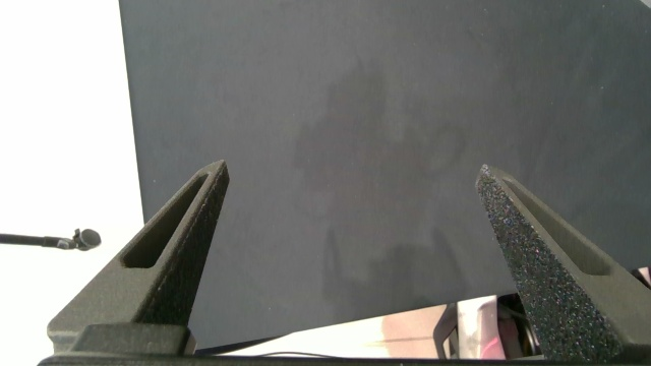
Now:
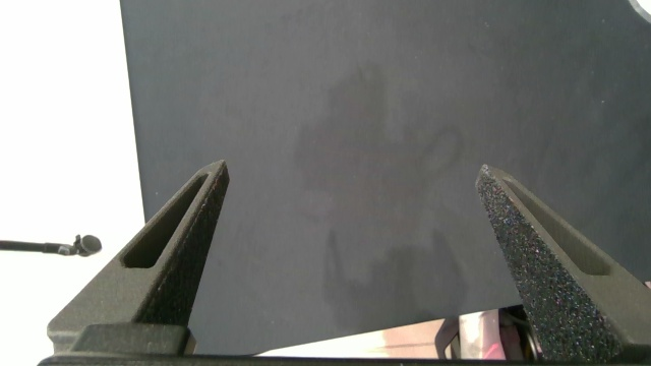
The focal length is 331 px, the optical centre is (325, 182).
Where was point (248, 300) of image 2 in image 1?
[246, 287]
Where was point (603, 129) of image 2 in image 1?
[602, 115]
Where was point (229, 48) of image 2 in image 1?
[227, 36]
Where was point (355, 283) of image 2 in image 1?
[353, 270]
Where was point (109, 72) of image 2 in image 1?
[106, 61]
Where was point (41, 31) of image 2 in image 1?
[38, 19]
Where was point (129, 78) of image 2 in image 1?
[127, 67]
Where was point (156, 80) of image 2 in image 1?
[153, 69]
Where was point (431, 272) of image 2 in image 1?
[429, 259]
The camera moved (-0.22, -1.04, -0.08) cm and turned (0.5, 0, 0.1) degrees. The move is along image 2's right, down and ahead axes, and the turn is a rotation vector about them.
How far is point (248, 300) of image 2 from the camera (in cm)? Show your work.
Same point in image 1: (246, 287)
Lens distortion: small
With the camera's turn undone = (246, 287) rotated by (-0.5, 0, -0.1) degrees = (246, 290)
Disparity in y = 290 - 300 = -10 px
Pixels from centre = 290 - 182 = 108 px
Depth = (focal length * move down - pixels from centre * move ahead) / disparity = (331 * (-1.04) - 108 * (-0.08)) / (-10) = (-344.24 - (-8.64)) / (-10) = -335.6 / (-10) = 33.6 cm
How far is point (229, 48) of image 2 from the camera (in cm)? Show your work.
Same point in image 1: (227, 36)
Lens distortion: small
With the camera's turn undone = (227, 36) rotated by (-0.5, 0, -0.1) degrees = (227, 40)
Disparity in y = 40 - 48 = -8 px, too small to triangulate
Depth by eye ~ 39.1 cm
